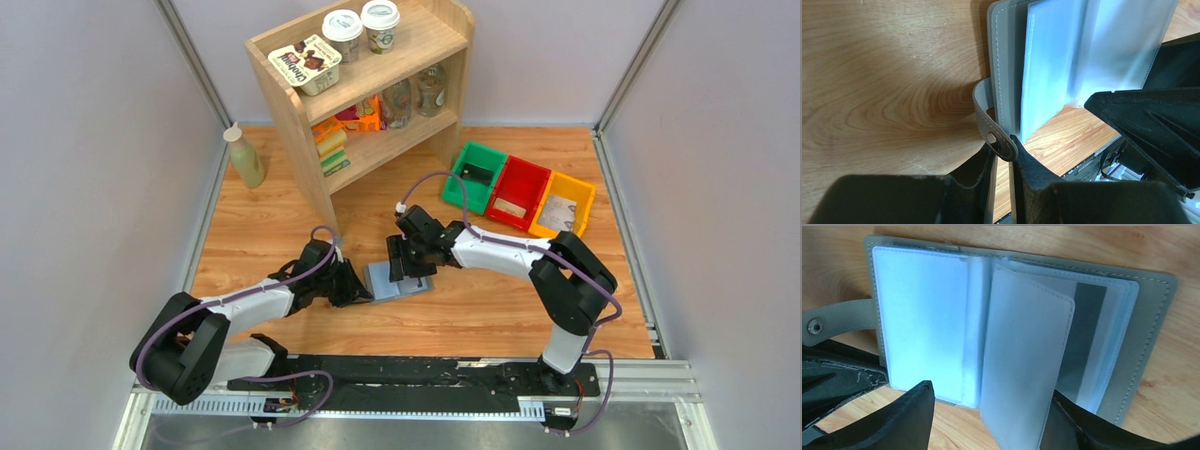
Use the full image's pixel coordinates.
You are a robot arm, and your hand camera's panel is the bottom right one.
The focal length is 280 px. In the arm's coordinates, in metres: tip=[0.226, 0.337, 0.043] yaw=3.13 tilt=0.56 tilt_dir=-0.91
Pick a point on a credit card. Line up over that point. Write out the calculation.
Credit card: at (1089, 339)
Spot straight below the gripper: (983, 373)
Gap right in the image ≈ 0.055 m
Gap up in the image ≈ 0.028 m
Image right, in the arm's axes = (cos(yaw), sin(yaw)) = (cos(3.13), sin(3.13)) = (-1.000, 0.012)
Image up, in the arm's axes = (-sin(yaw), cos(yaw)) = (-0.012, -1.000)
Move = gap right · image right + gap up · image up = 0.055 · (-1.000, 0.012) + 0.028 · (-0.012, -1.000) = (-0.055, -0.027) m
Target = tip + move = (0.226, 0.337) + (-0.055, -0.027) = (0.171, 0.310) m
Distance to move = √((-0.055)² + (-0.027)²) = 0.061 m
Lined up already (within 0.02 m)? 0.061 ≥ 0.02, so no
